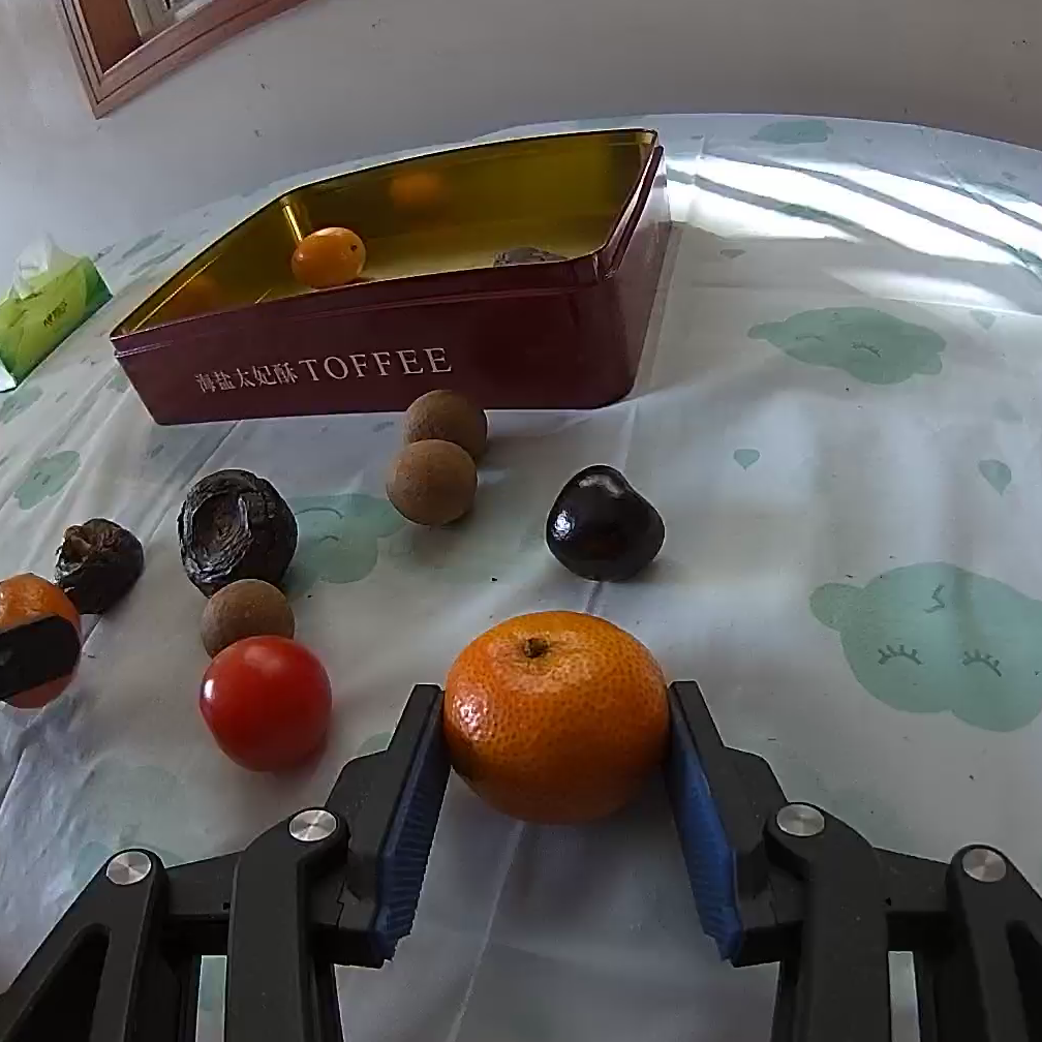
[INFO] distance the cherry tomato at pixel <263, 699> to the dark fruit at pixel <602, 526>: 8.4 cm
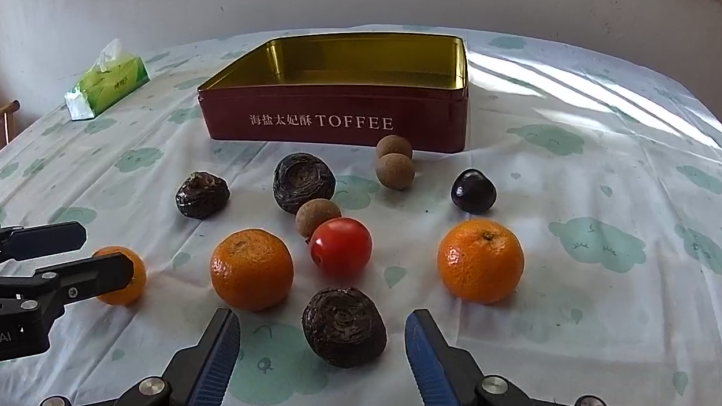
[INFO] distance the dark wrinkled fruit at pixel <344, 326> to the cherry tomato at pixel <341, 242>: 4.4 cm
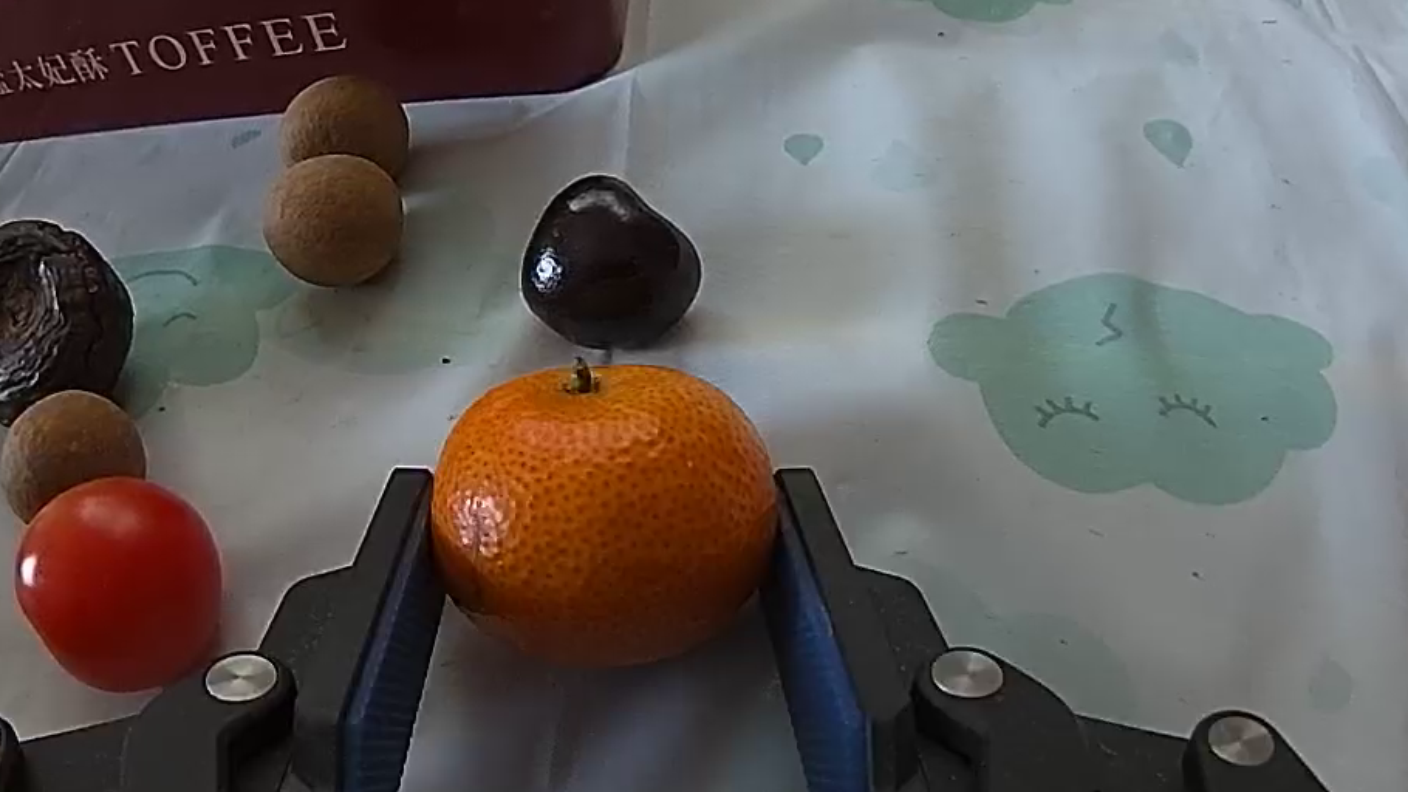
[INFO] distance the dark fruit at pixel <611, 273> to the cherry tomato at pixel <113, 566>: 8.3 cm
